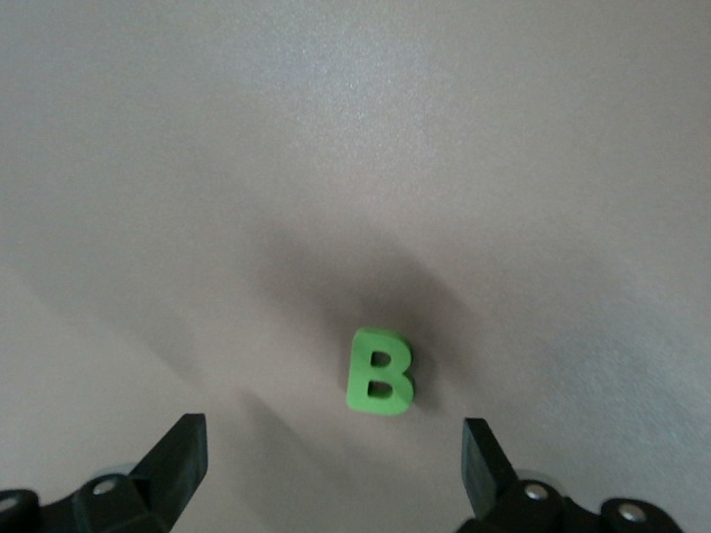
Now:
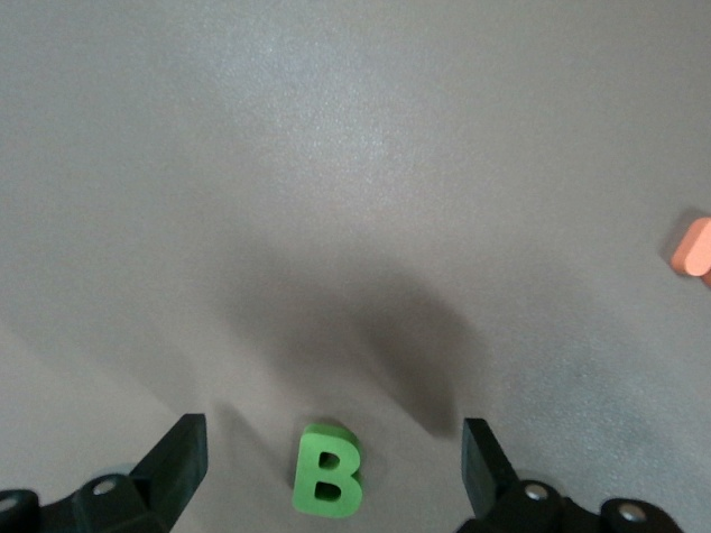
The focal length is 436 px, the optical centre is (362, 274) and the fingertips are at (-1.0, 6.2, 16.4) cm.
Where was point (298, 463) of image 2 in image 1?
[352, 363]
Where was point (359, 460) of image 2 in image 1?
[409, 358]
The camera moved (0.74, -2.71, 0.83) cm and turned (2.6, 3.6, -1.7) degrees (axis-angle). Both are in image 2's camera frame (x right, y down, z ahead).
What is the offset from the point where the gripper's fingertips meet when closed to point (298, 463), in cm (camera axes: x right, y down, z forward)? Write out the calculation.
Match in image 1: (352, 363)
Lens distortion: small
With the camera's turn undone = (352, 363) rotated by (-2.6, -3.6, 1.7) degrees = (321, 383)
Disparity in y = 383 - 463 = -80 px
Pixels from centre = 383 - 274 = 109 px
Depth = (focal length * move down - pixels from centre * move ahead) / disparity = (436 * (-2.71) - 109 * 0.83) / (-80) = (-1181.56 - 90.47) / (-80) = -1272.03 / (-80) = 15.9 cm
Right of the camera = (x - centre x) * depth / focal length = (298 - 362) * 15.9 / 436 = -2.3 cm
Down from the camera = (y - centre y) * depth / focal length = (463 - 274) * 15.9 / 436 = 6.9 cm
Offset = (right, down, depth) - fingertips = (-2.3, 6.9, 15.9) - (-1.0, 6.2, 16.4) = (-1.3, 0.7, -0.5) cm
Would closing now pinch that exact spot? yes
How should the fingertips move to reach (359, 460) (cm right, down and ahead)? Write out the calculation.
Match in image 1: (409, 358)
Lens distortion: small
With the camera's turn undone = (409, 358) rotated by (-2.6, -3.6, 1.7) degrees = (379, 379)
Disparity in y = 379 - 460 = -81 px
Pixels from centre = 379 - 274 = 105 px
Depth = (focal length * move down - pixels from centre * move ahead) / disparity = (436 * (-2.71) - 105 * 0.83) / (-81) = (-1181.56 - 87.15) / (-81) = -1268.71 / (-81) = 15.7 cm
Right of the camera = (x - centre x) * depth / focal length = (359 - 362) * 15.7 / 436 = -0.1 cm
Down from the camera = (y - centre y) * depth / focal length = (460 - 274) * 15.7 / 436 = 6.7 cm
Offset = (right, down, depth) - fingertips = (-0.1, 6.7, 15.7) - (-1.0, 6.2, 16.4) = (0.9, 0.5, -0.7) cm
Would closing now pinch that exact spot? yes
